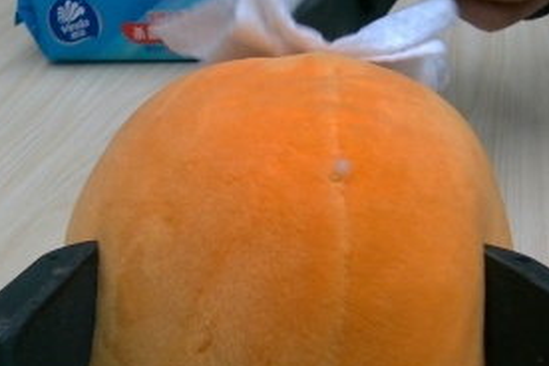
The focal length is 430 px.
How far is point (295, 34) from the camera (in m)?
0.117
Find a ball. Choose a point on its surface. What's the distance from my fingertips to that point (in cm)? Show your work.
Where the fingertips would meet: pixel (277, 263), depth ≈ 11.4 cm
Ball: pixel (297, 265), depth ≈ 7.0 cm
Ahead = object depth - fingertip depth = 7.0 - 11.4 = -4.4 cm
Right of the fingertips ≈ 0.0 cm
Down from the fingertips ≈ -0.3 cm
Straight-line distance = √(ahead² + right² + down²) = √((-4.4)² + 0.0² + (-0.3)²) = 4.4 cm
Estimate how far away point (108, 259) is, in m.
0.083
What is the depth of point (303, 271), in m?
0.069
